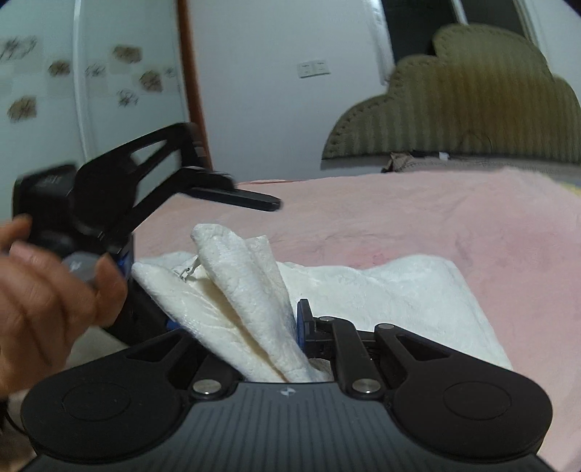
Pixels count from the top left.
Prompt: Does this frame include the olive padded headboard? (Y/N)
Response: Y

